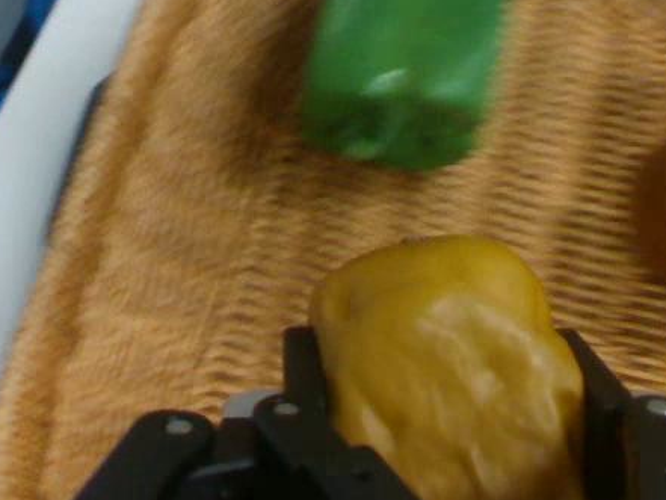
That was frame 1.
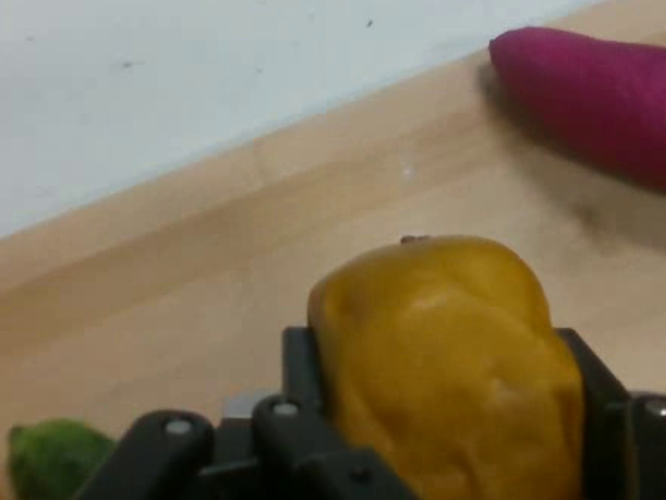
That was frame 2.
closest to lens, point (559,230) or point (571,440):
point (571,440)
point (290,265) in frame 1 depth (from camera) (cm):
34
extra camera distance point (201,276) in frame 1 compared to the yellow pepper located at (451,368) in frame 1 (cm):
18
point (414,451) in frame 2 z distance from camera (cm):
15
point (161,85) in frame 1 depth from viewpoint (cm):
30
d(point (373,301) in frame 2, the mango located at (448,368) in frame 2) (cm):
2
